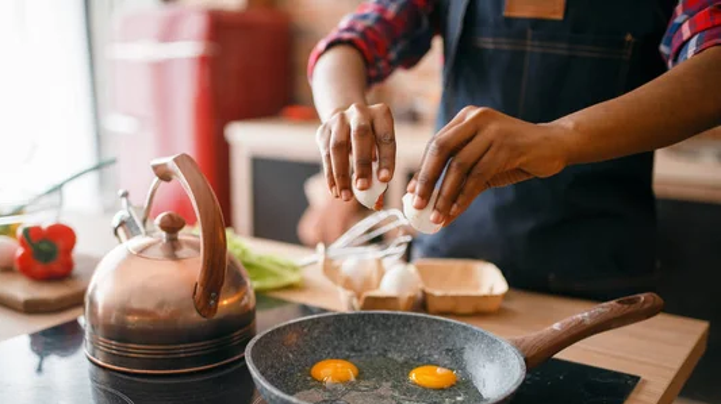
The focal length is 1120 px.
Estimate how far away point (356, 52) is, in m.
1.518
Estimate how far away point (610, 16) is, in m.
1.476
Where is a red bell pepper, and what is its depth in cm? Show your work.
Location: (45, 251)
Edges: (14, 260), (75, 243)
Apparent size = √((75 − 14)² + (260 − 243)²) = 63 px
Real size ≈ 7.8 cm
Distance = focal length × real size ÷ apparent size = 1120 × 7.8 ÷ 63 = 138.7 cm
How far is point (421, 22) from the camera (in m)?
1.605
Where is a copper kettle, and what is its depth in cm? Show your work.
Location: (169, 287)
Edges: (150, 373), (191, 160)
Apparent size = √((191 − 150)² + (373 − 160)²) = 217 px
Real size ≈ 22.3 cm
Distance = focal length × real size ÷ apparent size = 1120 × 22.3 ÷ 217 = 115.1 cm
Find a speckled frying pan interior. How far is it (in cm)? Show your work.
Location: (387, 361)
Edges: (249, 356), (522, 369)
Apparent size = √((522 − 249)² + (369 − 356)²) = 273 px
Real size ≈ 27.5 cm
Distance = focal length × real size ÷ apparent size = 1120 × 27.5 ÷ 273 = 112.8 cm
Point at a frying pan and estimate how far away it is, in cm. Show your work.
Location: (403, 354)
Edges: (261, 391), (659, 310)
Apparent size = √((659 − 261)² + (391 − 310)²) = 406 px
Real size ≈ 40.2 cm
Distance = focal length × real size ÷ apparent size = 1120 × 40.2 ÷ 406 = 110.9 cm
